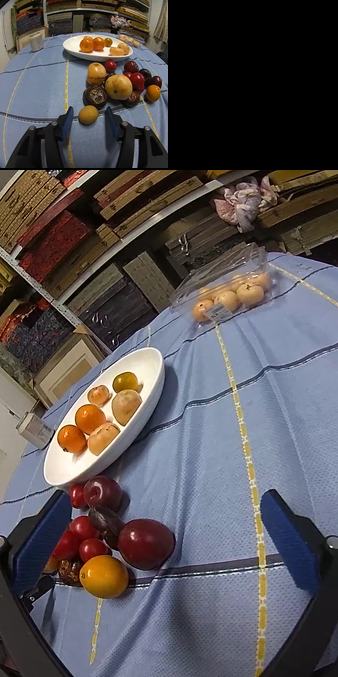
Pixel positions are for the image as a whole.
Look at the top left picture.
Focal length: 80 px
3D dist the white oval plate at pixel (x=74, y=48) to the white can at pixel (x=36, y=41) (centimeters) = 19.6
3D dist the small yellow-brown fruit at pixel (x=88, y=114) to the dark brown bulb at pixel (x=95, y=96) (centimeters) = 3.1
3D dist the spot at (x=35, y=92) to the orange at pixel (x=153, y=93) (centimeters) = 24.9
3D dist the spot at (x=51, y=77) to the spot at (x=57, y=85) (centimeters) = 3.5
